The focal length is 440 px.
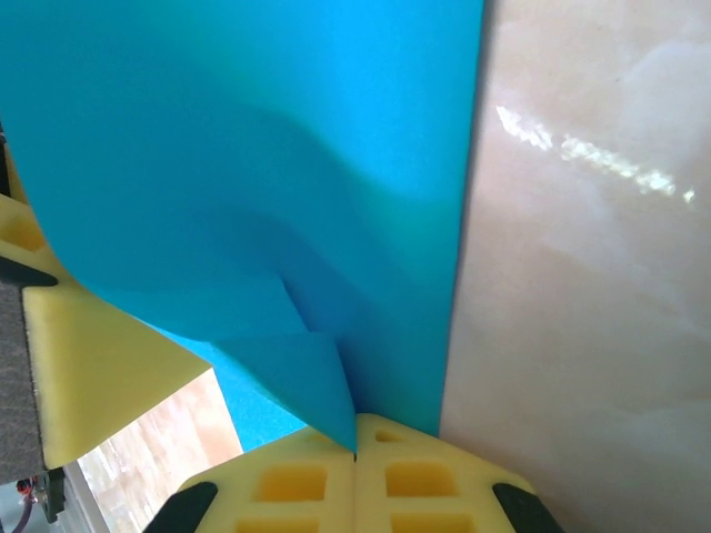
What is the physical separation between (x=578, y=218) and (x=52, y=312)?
0.259 ft

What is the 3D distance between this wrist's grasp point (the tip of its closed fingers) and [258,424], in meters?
0.038

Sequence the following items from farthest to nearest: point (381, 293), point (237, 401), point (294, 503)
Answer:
point (237, 401)
point (381, 293)
point (294, 503)

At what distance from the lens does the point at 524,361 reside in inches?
2.70

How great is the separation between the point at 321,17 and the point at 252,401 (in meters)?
0.093

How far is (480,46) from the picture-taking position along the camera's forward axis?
6.5 cm

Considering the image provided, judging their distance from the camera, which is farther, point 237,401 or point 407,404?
point 237,401

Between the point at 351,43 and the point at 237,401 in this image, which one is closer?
the point at 351,43

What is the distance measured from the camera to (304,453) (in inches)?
2.85

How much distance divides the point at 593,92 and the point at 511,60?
0.51 inches

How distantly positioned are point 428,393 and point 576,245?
0.037m

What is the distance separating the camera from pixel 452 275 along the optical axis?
0.239ft

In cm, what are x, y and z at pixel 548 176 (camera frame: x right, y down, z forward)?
(2.8, -1.4, 6.2)

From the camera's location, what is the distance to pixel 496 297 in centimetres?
7.0

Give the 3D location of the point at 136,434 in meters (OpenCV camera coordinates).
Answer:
(-0.101, 0.075, 0.198)

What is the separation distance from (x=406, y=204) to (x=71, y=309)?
0.185 feet

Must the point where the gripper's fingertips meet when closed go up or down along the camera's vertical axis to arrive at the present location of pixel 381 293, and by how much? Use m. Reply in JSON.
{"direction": "up", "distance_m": 0.031}

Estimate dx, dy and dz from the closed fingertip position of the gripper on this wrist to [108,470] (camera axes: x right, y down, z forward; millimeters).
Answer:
(-139, 76, 147)

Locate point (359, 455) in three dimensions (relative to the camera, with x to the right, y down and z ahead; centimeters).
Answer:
(0.1, 3.0, 7.2)

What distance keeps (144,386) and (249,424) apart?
0.043 m

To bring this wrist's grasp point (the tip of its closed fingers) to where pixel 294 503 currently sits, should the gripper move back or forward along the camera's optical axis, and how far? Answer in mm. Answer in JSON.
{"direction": "back", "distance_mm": 35}

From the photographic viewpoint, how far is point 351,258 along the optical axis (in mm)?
82

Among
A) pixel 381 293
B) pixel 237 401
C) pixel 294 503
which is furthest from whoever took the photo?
pixel 237 401

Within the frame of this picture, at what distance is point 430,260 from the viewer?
0.074 m

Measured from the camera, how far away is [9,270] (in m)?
0.065

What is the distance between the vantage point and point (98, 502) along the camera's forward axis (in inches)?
10.55
